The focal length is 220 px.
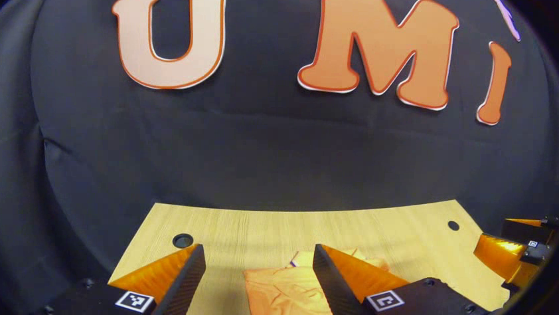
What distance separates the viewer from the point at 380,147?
47.9 cm

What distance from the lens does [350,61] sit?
357 mm

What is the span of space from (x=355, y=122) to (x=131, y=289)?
0.48 metres

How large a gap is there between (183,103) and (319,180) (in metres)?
0.39

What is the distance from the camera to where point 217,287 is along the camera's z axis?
0.36 meters

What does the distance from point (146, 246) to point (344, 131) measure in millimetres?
593

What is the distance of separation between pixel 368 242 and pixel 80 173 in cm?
84.1

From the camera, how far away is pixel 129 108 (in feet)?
1.30

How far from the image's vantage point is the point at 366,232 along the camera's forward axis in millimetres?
550

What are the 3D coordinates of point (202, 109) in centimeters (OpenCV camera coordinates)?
(-16.2, -11.5, 41.8)

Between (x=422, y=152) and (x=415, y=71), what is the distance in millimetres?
240

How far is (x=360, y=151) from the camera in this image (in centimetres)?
49.4

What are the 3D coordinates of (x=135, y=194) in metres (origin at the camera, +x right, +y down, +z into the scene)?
(-0.411, 0.120, 0.498)

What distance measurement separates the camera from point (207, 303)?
0.32 meters

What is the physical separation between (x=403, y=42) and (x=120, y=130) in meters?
0.68

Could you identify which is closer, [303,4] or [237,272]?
[303,4]

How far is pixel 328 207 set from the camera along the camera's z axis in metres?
0.61

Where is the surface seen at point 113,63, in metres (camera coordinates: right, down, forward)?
(-0.369, -0.250, 0.327)

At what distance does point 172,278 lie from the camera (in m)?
0.09

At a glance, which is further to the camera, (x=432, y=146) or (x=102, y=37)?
(x=432, y=146)

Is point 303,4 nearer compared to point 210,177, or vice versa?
point 303,4
